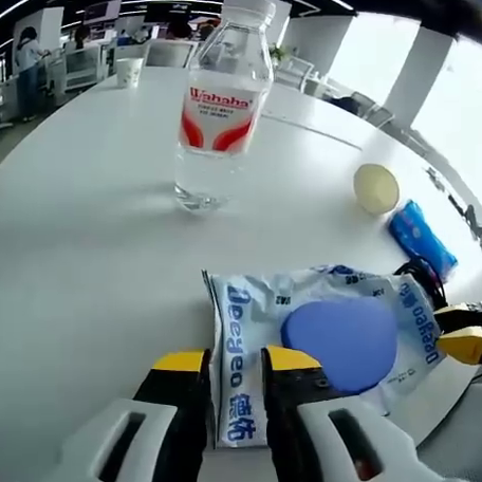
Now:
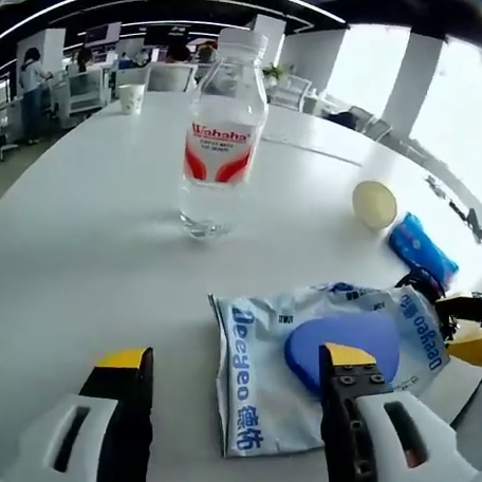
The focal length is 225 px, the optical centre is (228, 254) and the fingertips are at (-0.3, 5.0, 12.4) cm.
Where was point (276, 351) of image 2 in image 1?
[272, 334]
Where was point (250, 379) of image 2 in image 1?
[243, 364]
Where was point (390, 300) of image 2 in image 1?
[390, 287]
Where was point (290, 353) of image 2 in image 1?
[287, 337]
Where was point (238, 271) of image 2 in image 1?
[234, 247]
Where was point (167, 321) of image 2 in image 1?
[160, 302]
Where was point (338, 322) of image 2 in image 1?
[336, 307]
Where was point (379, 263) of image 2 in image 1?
[379, 248]
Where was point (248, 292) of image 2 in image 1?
[245, 270]
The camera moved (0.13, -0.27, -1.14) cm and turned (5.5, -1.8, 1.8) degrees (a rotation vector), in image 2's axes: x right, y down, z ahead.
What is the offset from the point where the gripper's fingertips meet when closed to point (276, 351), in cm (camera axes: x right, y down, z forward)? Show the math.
Same point in image 1: (272, 334)
Lens distortion: small
With the camera's turn undone = (272, 334) rotated by (-5.5, 1.8, -1.8) degrees = (284, 358)
Parallax in x = 284 - 276 = 8 px, too small to triangulate
Estimated depth ≈ 13.7 cm
Right of the camera ≈ 3.2 cm
Down from the camera ≈ 6.4 cm
From the fingertips = (right, down, depth) - fingertips = (3.2, 6.4, 13.7) - (-0.3, 5.0, 12.4) = (3.5, 1.4, 1.3) cm
Would the fingertips close on that exact spot? maybe
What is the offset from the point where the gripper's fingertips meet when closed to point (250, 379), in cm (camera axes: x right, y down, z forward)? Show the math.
Same point in image 1: (243, 364)
Lens distortion: too large to triangulate
Estimated depth ≈ 12.0 cm
Right of the camera ≈ 1.3 cm
Down from the camera ≈ 7.5 cm
From the fingertips = (right, down, depth) - fingertips = (1.3, 7.5, 12.0) - (-0.3, 5.0, 12.4) = (1.6, 2.5, -0.4) cm
Would the fingertips close on that exact spot? no
